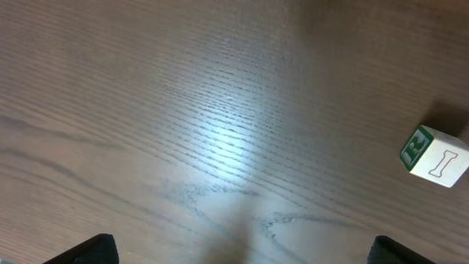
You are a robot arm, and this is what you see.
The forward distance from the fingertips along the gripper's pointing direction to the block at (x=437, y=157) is 9 cm.
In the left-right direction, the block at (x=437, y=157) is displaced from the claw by 13 cm right.
